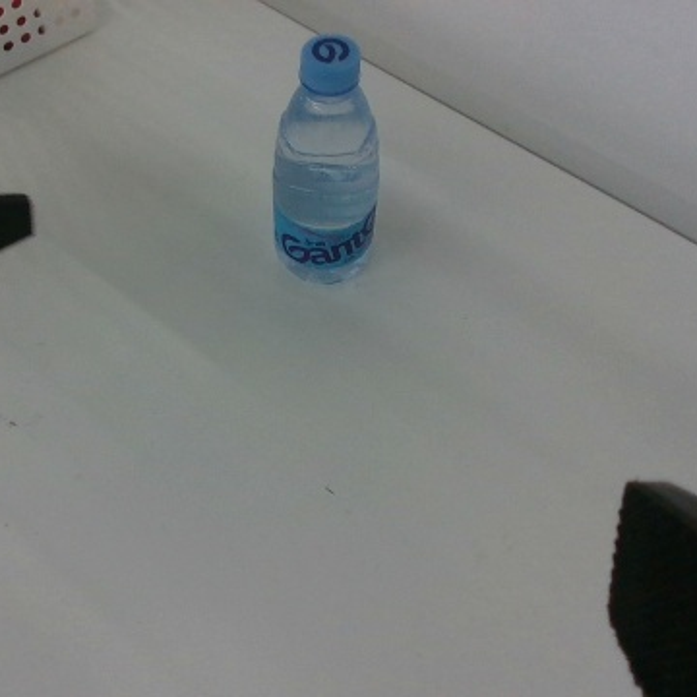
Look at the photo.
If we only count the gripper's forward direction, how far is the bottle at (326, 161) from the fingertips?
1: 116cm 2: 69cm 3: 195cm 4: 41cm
4
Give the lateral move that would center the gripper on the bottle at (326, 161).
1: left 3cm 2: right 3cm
2
